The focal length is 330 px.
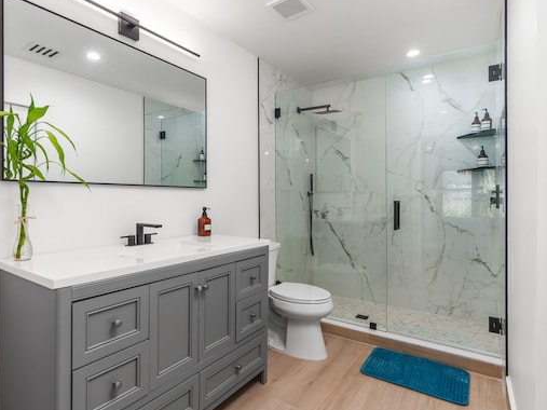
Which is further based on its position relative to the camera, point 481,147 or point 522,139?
point 481,147

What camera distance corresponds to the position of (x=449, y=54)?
109 inches

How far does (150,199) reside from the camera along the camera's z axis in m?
1.97

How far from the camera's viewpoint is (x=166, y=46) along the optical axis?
2.05m

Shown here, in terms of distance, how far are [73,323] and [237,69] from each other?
2.19 m

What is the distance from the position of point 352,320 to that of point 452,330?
0.78m

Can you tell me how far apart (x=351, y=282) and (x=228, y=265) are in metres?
1.86

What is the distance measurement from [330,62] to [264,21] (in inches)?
36.0

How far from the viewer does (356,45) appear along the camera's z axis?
2686 millimetres

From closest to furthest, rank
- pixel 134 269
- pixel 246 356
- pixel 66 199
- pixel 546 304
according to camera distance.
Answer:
pixel 546 304 < pixel 134 269 < pixel 66 199 < pixel 246 356

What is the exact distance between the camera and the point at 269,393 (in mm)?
1990

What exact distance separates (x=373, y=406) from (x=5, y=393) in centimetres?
177

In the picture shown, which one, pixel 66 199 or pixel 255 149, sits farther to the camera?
pixel 255 149

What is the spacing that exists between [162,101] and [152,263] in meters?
1.12

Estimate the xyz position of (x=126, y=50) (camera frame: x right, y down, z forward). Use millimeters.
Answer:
(-825, -868, 1813)

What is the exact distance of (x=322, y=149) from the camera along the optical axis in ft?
10.9

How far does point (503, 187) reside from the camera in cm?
227

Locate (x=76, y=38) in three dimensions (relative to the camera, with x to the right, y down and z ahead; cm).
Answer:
(-98, -83, 159)

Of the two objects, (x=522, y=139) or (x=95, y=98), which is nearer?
(x=522, y=139)

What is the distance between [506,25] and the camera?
190cm

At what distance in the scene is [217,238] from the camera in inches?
84.9

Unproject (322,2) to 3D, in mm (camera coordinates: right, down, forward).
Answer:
(299, -1266, 2085)

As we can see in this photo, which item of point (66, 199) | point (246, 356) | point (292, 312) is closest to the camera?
point (66, 199)
